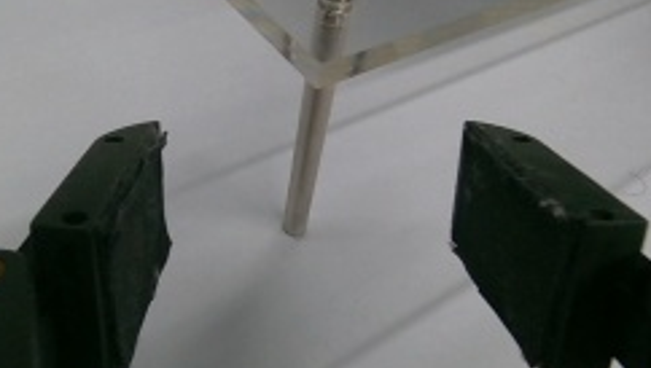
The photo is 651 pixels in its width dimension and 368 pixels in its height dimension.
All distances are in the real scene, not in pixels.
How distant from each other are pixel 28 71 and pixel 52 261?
0.100 m

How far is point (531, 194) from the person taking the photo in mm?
85

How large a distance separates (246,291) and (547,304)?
72mm

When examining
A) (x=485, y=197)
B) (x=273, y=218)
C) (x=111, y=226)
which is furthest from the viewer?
(x=273, y=218)

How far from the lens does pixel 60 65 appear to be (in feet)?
0.503

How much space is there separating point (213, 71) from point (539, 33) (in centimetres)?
12.5

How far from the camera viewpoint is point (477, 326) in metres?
0.147

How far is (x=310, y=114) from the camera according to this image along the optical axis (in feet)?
0.380

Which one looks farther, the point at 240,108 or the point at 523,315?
the point at 240,108

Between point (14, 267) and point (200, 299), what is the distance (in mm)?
66

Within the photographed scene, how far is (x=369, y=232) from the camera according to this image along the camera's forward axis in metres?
0.153

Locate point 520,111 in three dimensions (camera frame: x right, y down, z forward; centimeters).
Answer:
(6.3, -2.4, 19.5)

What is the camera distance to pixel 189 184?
0.476 feet

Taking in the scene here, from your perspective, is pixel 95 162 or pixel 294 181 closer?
pixel 95 162

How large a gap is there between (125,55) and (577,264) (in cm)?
13.1

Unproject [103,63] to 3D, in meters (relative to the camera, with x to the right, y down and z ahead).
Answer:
(-0.062, -0.034, 0.158)

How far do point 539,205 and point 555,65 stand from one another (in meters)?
0.147

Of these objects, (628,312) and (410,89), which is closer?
(628,312)

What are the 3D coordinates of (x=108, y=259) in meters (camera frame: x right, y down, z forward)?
(-0.027, 0.009, 0.072)

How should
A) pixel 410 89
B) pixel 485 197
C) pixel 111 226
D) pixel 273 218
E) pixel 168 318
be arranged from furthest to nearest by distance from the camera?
pixel 410 89 > pixel 273 218 > pixel 168 318 > pixel 485 197 > pixel 111 226

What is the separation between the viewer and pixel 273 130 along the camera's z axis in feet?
0.532

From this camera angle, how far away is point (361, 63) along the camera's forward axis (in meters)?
0.091

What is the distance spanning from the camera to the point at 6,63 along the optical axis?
0.488ft
